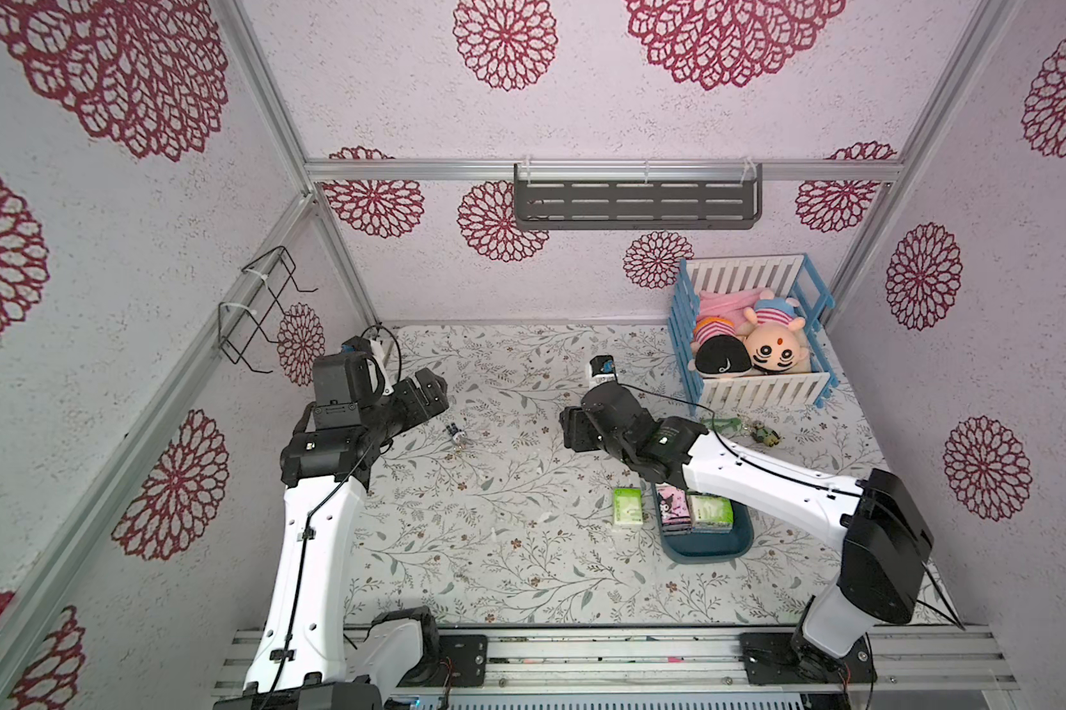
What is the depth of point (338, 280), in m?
1.131
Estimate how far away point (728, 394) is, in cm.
103.0
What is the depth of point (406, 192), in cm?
100.5
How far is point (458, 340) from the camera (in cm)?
121.2
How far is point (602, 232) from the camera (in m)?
1.100
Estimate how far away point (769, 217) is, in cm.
107.0
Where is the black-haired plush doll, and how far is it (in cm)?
(721, 353), 101.6 cm
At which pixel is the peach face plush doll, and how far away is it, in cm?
(772, 328), 104.2 cm
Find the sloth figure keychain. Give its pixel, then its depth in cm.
(767, 436), 100.9 cm
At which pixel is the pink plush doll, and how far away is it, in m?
(723, 311), 1.139 m
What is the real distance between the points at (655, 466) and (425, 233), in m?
0.792
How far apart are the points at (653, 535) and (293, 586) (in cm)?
62.4
